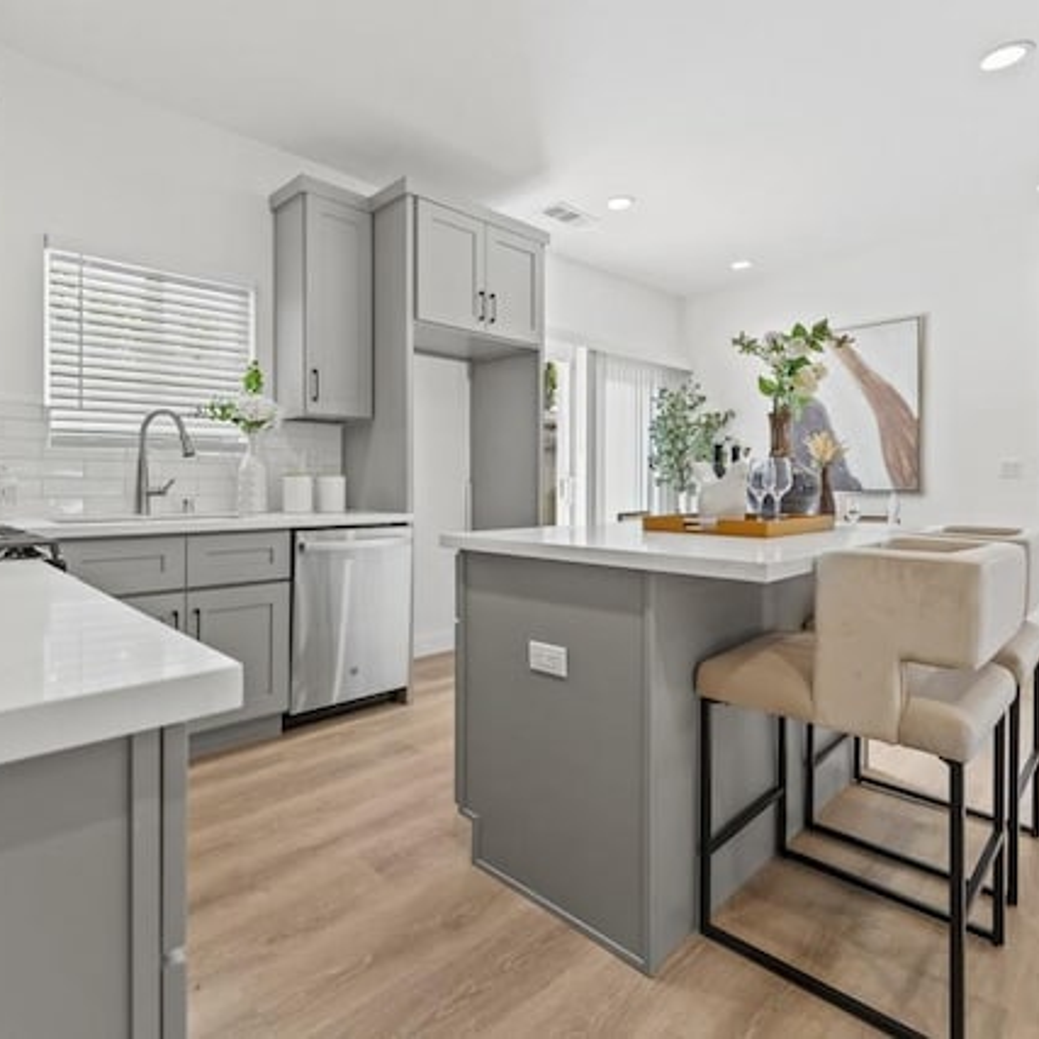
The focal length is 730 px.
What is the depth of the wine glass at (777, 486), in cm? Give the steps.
Edge pixels: (782, 455), (772, 518)
Real size: about 18.1 cm
Apparent size = sqrt((782 - 772)^2 + (518 - 455)^2) = 64 px
Distance from the camera = focal length * real size / apparent size = 730 * 18.1 / 64 = 206.5 cm
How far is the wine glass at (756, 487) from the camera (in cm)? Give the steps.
Edge pixels: (759, 459), (758, 515)
Real size: about 15.9 cm
Apparent size = sqrt((759 - 758)^2 + (515 - 459)^2) = 56 px
Distance from the camera = focal length * real size / apparent size = 730 * 15.9 / 56 = 207.3 cm
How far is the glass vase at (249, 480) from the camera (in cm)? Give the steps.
Edge pixels: (251, 435), (251, 514)
Real size: about 36.6 cm
Apparent size = 514 - 435 = 79 px
Distance from the camera = focal length * real size / apparent size = 730 * 36.6 / 79 = 338.2 cm
